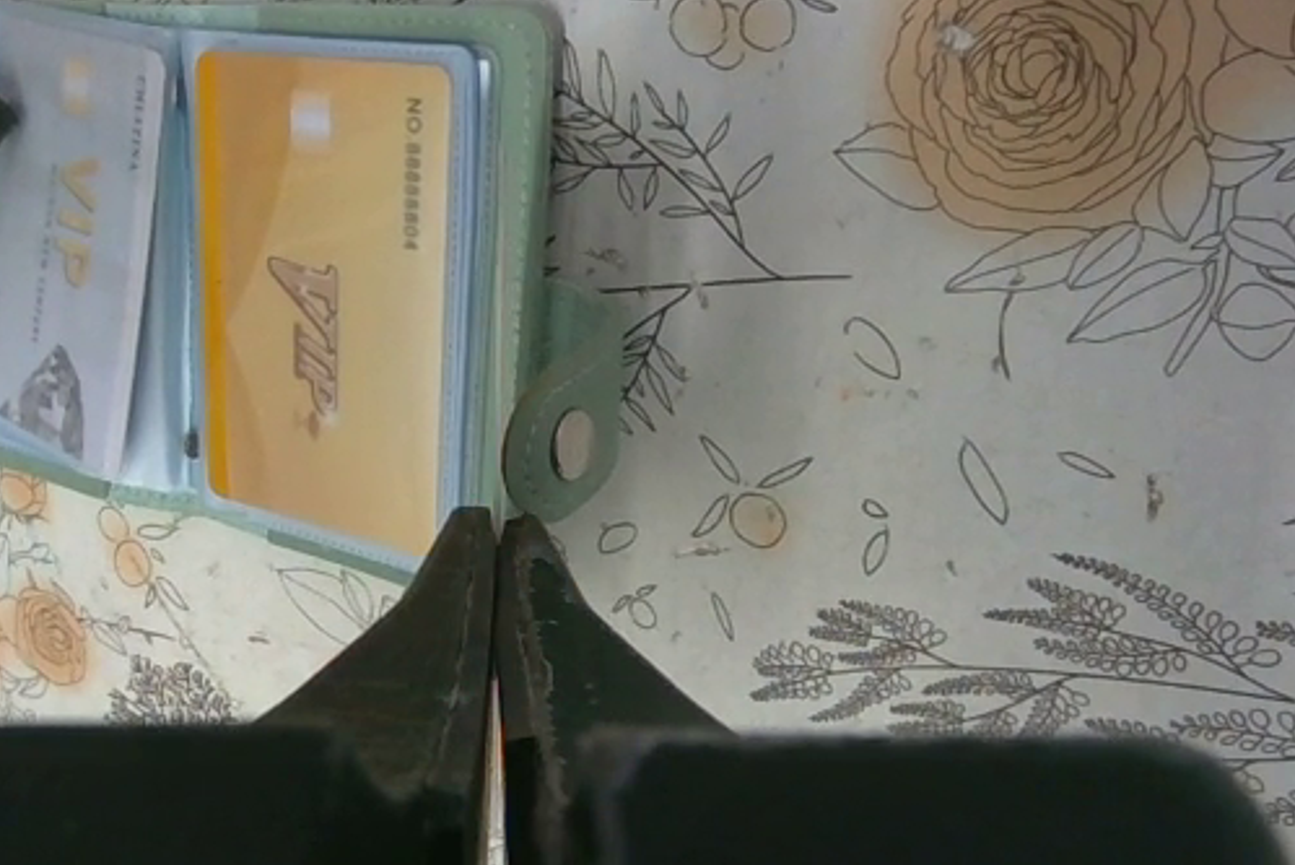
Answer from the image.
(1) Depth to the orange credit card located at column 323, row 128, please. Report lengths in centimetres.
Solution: 19 centimetres.
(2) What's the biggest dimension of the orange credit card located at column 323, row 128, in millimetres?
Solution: That's around 84 millimetres.
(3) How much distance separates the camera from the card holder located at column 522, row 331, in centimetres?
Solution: Somewhere near 19 centimetres.
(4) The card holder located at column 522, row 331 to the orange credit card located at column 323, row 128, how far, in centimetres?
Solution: Just about 5 centimetres.
